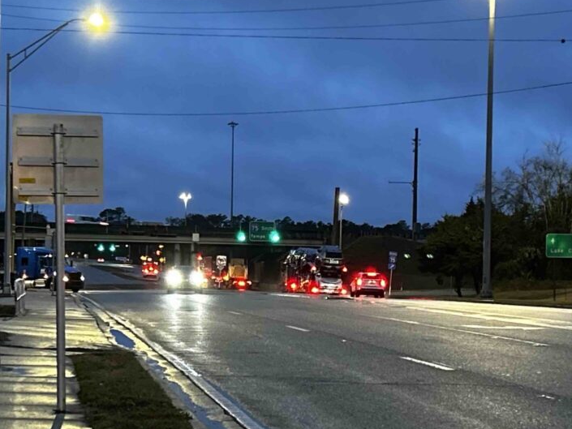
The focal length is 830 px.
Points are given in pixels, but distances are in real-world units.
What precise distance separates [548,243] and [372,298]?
1267cm

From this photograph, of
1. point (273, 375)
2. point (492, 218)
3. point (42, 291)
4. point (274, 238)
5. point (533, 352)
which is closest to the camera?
point (273, 375)

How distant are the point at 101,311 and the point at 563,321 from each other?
15.4m

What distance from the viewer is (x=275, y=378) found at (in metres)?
12.8

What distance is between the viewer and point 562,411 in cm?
980

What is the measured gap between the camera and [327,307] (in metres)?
31.9

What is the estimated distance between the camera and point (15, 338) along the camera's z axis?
1700 centimetres

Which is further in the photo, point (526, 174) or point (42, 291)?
point (526, 174)

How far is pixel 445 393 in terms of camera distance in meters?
11.1

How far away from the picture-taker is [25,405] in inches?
369

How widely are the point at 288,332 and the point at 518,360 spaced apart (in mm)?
7240

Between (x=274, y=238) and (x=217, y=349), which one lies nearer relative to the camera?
(x=217, y=349)

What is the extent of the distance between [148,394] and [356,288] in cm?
4356

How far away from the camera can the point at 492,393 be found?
11.1 m

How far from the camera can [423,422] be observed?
9.32m

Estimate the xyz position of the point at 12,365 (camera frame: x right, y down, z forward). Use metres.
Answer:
(-4.21, 2.33, 12.81)

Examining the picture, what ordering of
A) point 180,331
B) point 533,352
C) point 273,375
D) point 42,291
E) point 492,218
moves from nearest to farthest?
point 273,375
point 533,352
point 180,331
point 42,291
point 492,218

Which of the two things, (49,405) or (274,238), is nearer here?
(49,405)

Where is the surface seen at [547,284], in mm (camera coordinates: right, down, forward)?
(17941, 4792, 56623)

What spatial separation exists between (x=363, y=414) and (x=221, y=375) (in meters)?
3.85

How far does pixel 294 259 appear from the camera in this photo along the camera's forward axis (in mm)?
69283

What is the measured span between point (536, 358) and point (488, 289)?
2496cm

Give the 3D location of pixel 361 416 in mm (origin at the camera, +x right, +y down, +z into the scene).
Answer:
(887, 2375, 9713)
